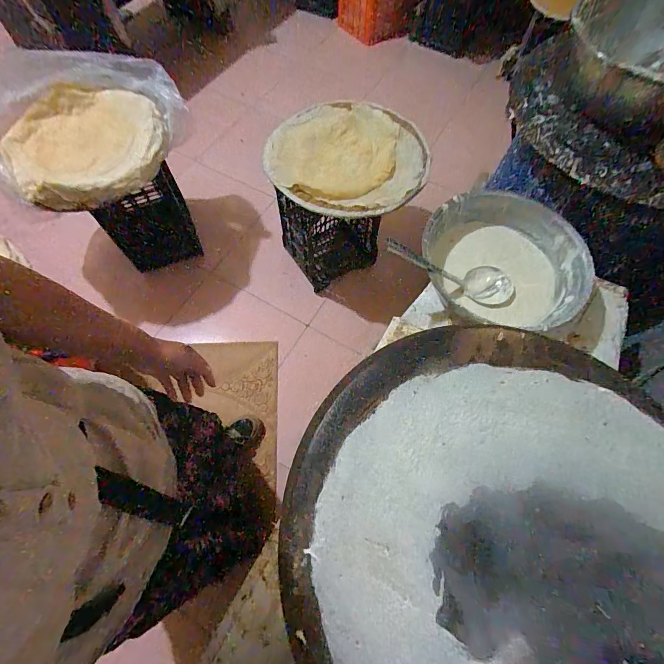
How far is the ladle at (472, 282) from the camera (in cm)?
83.5
